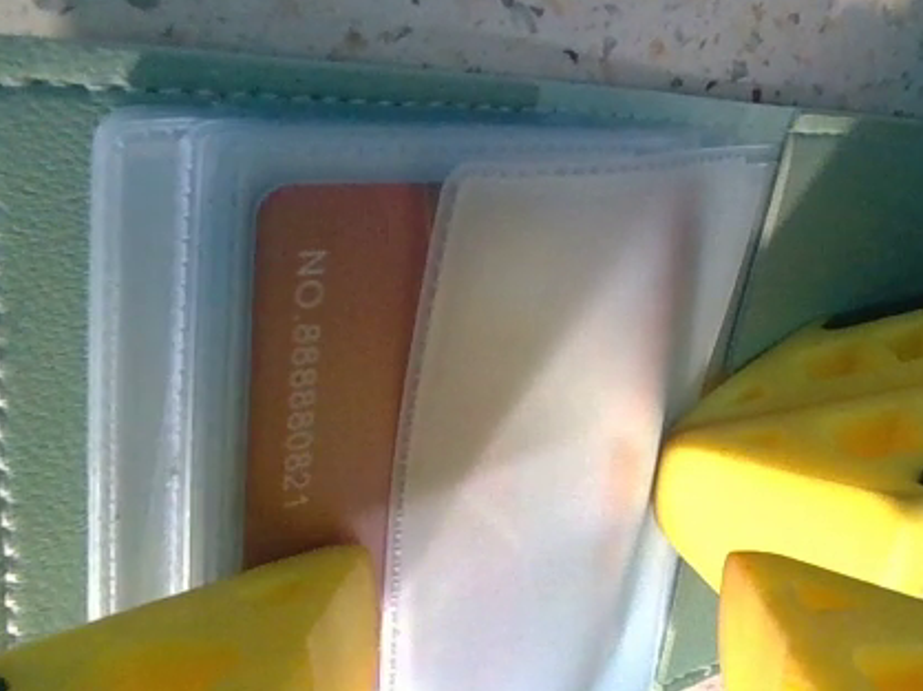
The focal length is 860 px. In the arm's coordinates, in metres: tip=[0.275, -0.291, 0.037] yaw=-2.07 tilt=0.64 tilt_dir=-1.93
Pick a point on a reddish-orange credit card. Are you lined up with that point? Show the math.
Reddish-orange credit card: pixel (341, 248)
Spot straight below the gripper: (470, 519)
Error right in the picture ≈ -0.013 m
Error up in the picture ≈ 0.038 m
Picture right, in the arm's axes = (cos(yaw), sin(yaw)) = (cos(-2.07), sin(-2.07)) = (-0.479, -0.878)
Picture up, in the arm's axes = (-sin(yaw), cos(yaw)) = (0.878, -0.479)
Move = error right * picture right + error up * picture up = -0.013 * (-0.479, -0.878) + 0.038 * (0.878, -0.479) = (0.040, -0.007) m
Target = tip + move = (0.275, -0.291) + (0.040, -0.007) = (0.315, -0.298) m
Length of the move = sqrt(0.040^2 + (-0.007)^2) = 0.041 m
Lined up (within 0.02 m)? 0.041 >= 0.02, so no
